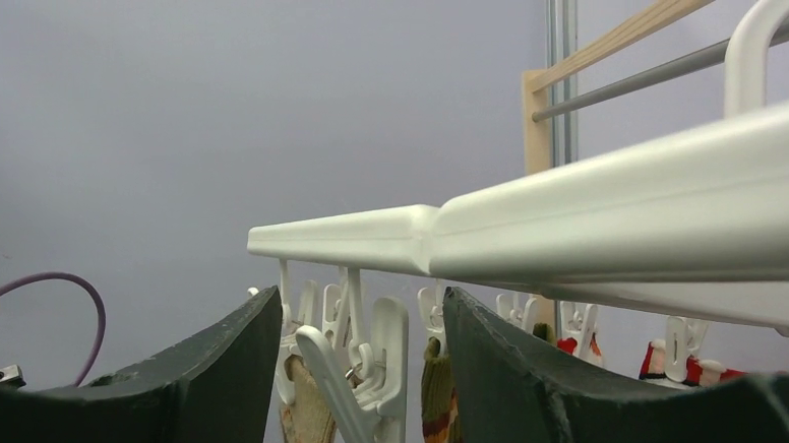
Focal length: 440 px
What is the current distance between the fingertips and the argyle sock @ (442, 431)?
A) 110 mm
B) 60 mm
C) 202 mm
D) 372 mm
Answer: A
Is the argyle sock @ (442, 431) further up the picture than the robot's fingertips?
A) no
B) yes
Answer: A
